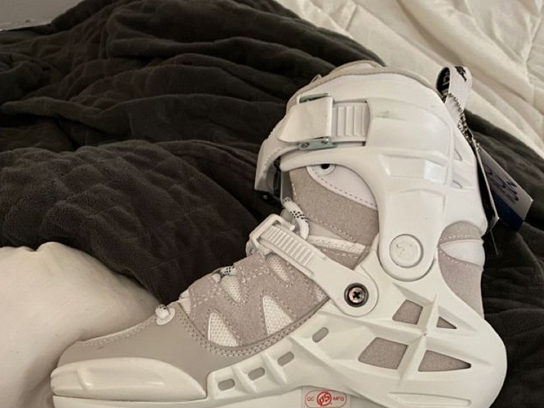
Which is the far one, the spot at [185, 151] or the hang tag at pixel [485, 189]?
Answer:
The spot at [185, 151]
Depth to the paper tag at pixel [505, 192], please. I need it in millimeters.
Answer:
601 millimeters
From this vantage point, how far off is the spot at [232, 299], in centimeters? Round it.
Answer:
53 centimeters
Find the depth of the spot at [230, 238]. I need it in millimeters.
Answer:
614 millimeters
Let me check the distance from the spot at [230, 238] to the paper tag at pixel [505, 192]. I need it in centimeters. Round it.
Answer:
17 centimeters
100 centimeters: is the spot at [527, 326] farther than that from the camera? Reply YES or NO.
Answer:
NO
